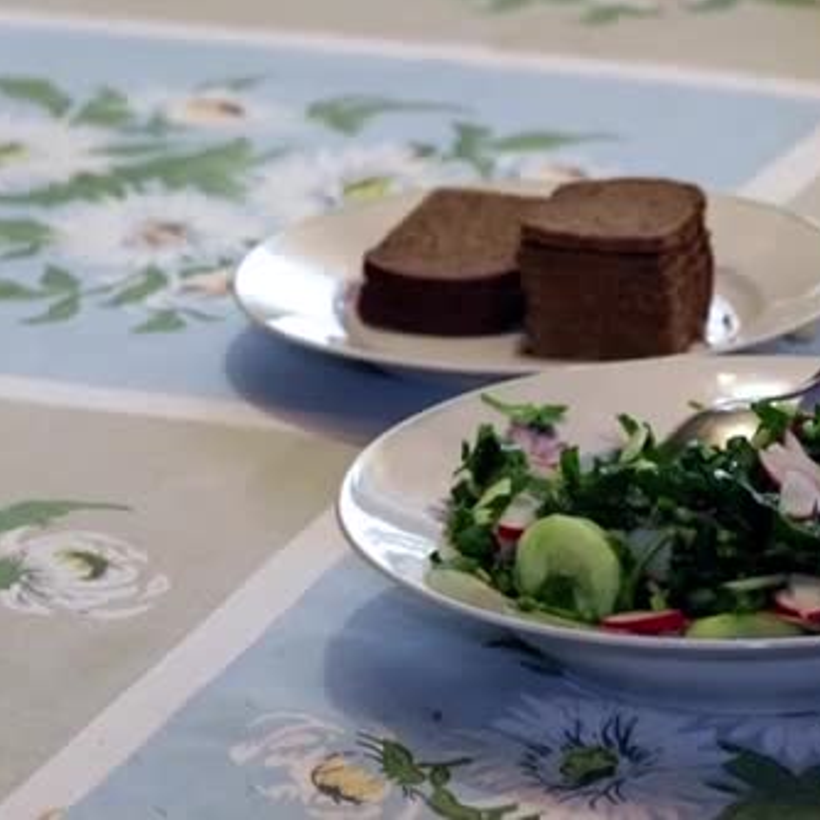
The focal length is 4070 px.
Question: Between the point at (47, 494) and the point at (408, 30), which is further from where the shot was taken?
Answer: point at (408, 30)

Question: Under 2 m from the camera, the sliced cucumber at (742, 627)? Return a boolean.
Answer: true

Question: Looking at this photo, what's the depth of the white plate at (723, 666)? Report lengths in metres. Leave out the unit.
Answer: 1.06

